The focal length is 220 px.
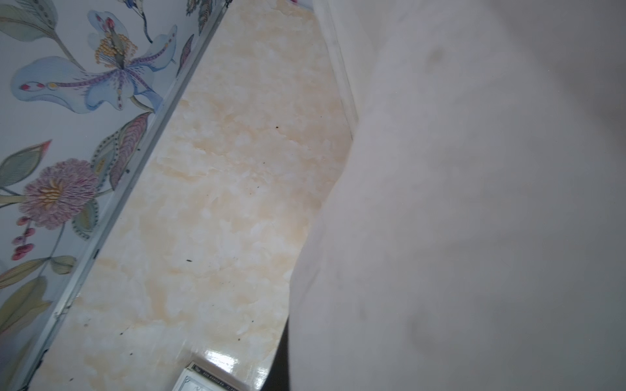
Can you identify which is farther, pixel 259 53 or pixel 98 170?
pixel 259 53

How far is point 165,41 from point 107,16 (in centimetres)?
10.0

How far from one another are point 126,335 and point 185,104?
1.058 feet

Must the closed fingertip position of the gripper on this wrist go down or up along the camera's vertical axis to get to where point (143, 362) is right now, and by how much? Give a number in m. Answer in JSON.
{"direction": "down", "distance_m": 0.160}

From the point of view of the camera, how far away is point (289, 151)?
1.199 feet

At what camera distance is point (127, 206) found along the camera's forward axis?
32.0cm

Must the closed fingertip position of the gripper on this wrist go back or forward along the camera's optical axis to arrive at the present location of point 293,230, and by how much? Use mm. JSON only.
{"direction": "forward", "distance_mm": 247}

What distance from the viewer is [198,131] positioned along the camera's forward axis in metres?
0.354

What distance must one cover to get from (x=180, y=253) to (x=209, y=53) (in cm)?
31.7

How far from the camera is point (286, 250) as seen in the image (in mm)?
334

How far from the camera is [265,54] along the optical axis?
15.54 inches

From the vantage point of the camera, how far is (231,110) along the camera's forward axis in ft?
1.204

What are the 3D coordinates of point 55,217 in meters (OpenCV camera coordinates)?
(-0.341, 0.034, 0.293)

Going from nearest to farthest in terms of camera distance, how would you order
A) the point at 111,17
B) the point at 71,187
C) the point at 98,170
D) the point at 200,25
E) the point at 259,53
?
the point at 111,17
the point at 71,187
the point at 98,170
the point at 259,53
the point at 200,25

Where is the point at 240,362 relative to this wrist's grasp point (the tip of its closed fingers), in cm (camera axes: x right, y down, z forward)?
(-9.6, 17.0, 20.4)

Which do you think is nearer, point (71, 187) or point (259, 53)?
point (71, 187)

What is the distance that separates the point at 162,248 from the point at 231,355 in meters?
0.171

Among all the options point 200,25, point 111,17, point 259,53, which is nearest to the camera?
point 111,17

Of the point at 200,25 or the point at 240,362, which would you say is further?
the point at 200,25

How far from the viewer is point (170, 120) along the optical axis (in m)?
0.352

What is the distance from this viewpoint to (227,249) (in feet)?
1.065

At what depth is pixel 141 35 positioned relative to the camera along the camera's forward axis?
1.054 ft

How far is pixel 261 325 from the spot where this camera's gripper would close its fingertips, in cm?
26.0

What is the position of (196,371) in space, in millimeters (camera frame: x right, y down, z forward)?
(-145, 217, 280)

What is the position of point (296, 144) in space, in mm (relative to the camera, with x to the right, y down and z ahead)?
(-23, -73, 369)

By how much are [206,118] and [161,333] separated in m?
0.300

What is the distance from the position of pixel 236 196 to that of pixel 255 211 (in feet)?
0.122
